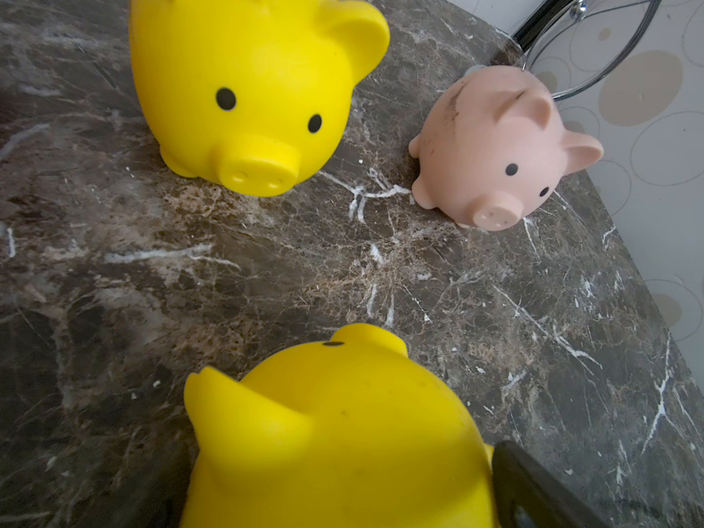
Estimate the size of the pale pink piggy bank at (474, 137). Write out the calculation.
Physical size ≈ 10.7 cm
Edges: (438, 100), (540, 205)
Apparent size = √((540 − 438)² + (205 − 100)²) = 146 px
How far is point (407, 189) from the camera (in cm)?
27.8
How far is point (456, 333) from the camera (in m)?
0.248
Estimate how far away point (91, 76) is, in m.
0.171
